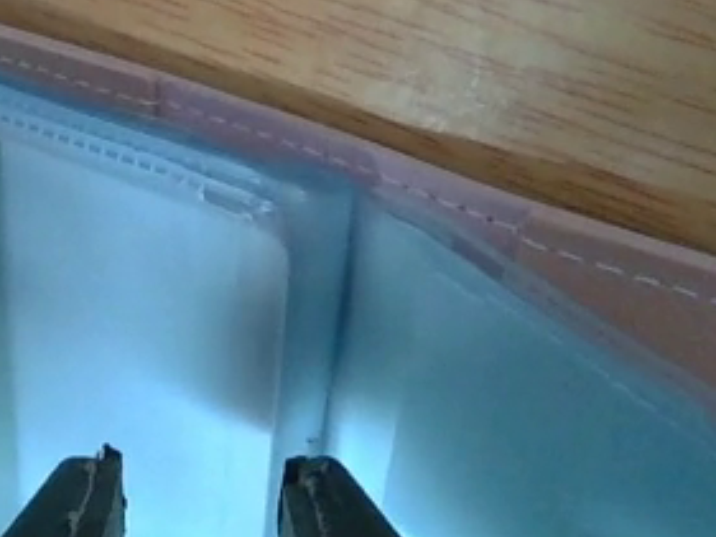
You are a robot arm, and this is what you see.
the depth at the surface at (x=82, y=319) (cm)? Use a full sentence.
The camera is separated from the surface at (x=82, y=319) by 11.4 cm.
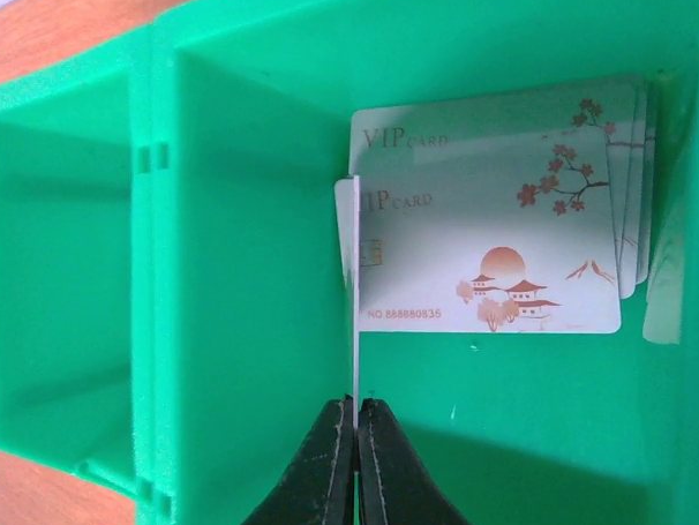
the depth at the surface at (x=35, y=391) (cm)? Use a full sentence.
The camera is separated from the surface at (x=35, y=391) by 19.4 cm.
